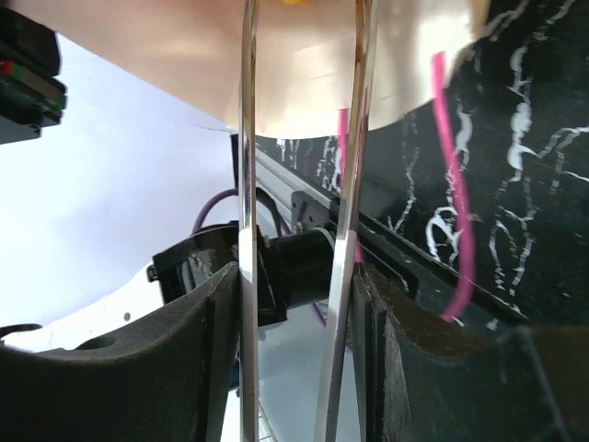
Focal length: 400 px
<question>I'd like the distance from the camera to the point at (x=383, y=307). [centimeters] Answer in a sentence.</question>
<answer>The point at (x=383, y=307) appears at a camera distance of 9.6 centimeters.</answer>
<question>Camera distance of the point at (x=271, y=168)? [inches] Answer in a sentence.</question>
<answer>From where the picture was taken, the point at (x=271, y=168) is about 19.7 inches away.</answer>
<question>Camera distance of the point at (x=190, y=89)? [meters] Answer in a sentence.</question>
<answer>The range from the camera to the point at (x=190, y=89) is 0.210 meters.</answer>
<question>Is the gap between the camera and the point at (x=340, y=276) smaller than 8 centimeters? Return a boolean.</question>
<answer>false</answer>
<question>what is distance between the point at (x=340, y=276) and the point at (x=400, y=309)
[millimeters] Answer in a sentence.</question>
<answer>In the real scene, the point at (x=340, y=276) and the point at (x=400, y=309) are separated by 35 millimeters, point to point.</answer>
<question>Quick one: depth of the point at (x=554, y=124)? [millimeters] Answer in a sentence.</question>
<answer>The distance from the camera to the point at (x=554, y=124) is 158 millimeters.</answer>
